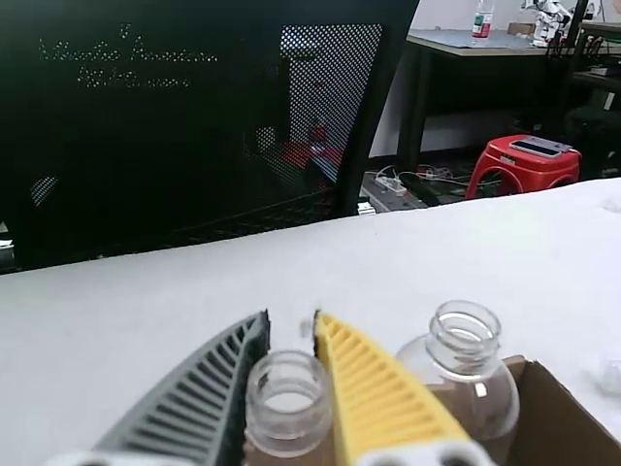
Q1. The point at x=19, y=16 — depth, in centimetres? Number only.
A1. 37.4

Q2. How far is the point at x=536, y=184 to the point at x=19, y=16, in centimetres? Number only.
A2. 148.4

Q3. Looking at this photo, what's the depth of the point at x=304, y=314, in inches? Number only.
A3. 12.5

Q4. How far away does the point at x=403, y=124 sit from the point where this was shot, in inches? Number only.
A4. 94.3

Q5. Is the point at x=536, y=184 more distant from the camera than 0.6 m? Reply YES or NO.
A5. YES

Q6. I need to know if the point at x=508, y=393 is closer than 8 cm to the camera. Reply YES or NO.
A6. NO

